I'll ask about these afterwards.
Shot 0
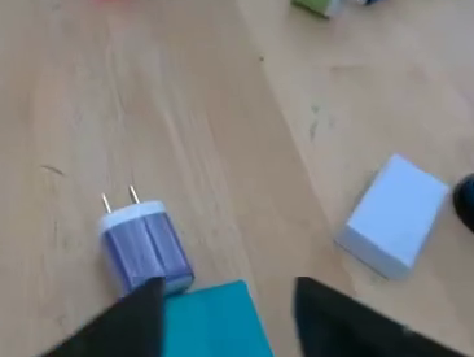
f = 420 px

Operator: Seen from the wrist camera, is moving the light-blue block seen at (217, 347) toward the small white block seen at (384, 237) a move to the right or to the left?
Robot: right
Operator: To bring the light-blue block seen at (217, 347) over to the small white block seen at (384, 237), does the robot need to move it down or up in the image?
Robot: up
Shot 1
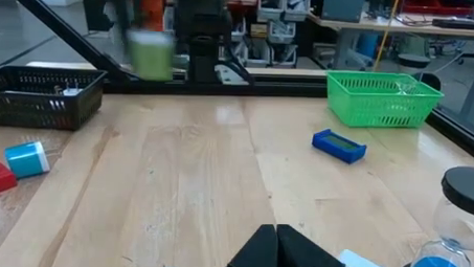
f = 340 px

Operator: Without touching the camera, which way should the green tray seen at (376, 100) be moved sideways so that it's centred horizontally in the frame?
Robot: left
